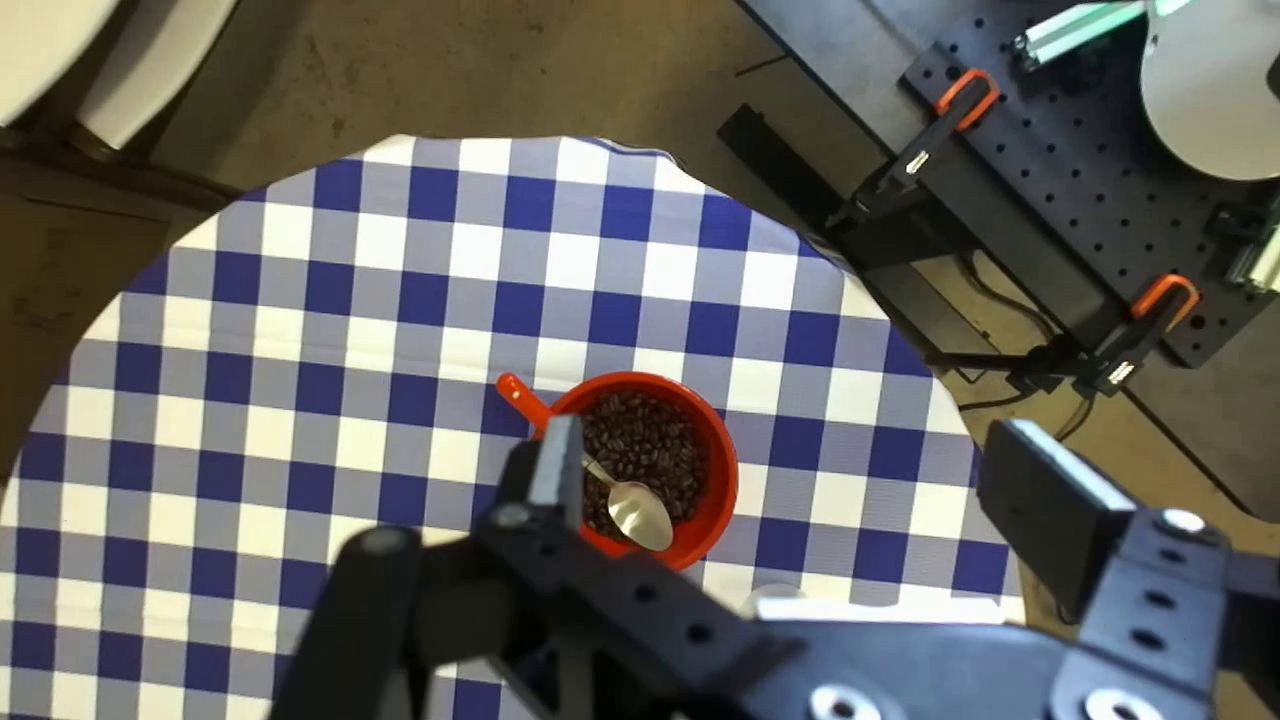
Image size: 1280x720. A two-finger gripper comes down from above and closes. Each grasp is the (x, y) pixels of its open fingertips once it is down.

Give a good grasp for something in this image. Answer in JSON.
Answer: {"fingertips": [[919, 114], [951, 158]]}

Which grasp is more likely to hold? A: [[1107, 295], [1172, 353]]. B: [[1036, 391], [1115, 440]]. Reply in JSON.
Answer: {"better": "A", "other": "misses"}

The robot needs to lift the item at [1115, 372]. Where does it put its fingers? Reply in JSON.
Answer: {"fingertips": [[1090, 311], [1173, 358]]}

